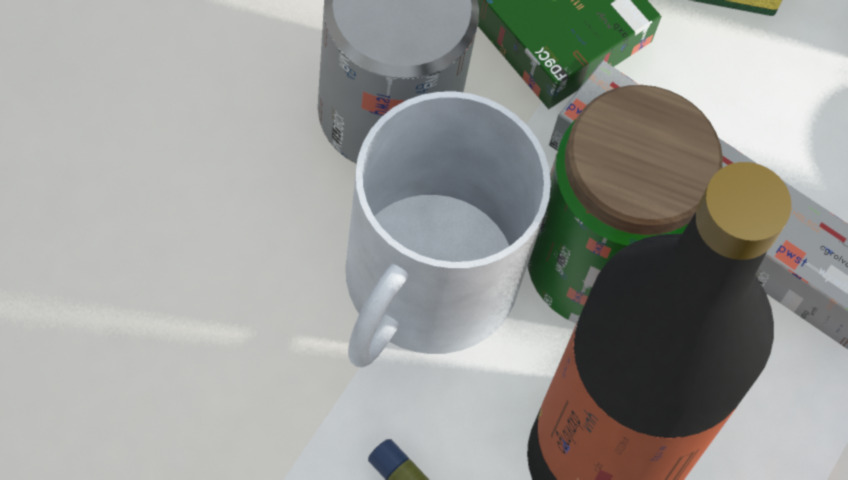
In this picture, how far from the camera is the mug at pixel <443, 209>, in cm? Digits only.
97.1
Guess how far the bottle at pixel <666, 342> is from the lens. Give it in cm. Digits only.
72.2
Report the depth value at the can at pixel <388, 60>. Give it in cm. Digits only.
88.3
Next: the surface at <59, 32> or the jar at pixel <619, 186>, which is closer to the camera?
jar at pixel <619, 186>
What's the length of the vector from the mug at pixel <443, 209> to the bottle at pixel <666, 342>, in cm? Digits only.
26.8
I want to know how far the surface at <397, 472> is from the camera. Give it in cm. Digits only.
90.2
How far is the jar at pixel <619, 186> to the can at pixel <388, 60>, in cm? Digits only.
12.6
